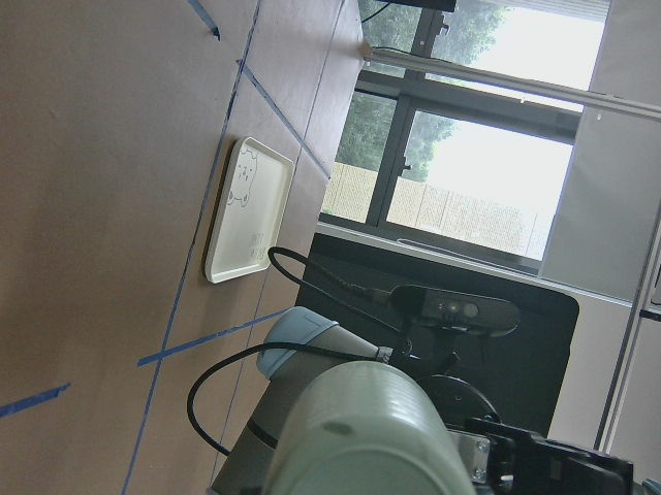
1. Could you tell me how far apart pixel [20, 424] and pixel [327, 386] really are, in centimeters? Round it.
Approximately 35 cm.
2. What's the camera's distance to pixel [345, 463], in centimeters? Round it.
Approximately 14 cm.
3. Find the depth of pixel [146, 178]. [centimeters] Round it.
Approximately 49 cm.
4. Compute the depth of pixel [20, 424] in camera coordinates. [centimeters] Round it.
Approximately 40 cm.
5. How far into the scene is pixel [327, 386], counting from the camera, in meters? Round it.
Approximately 0.19 m.
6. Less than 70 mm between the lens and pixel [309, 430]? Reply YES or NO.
NO.
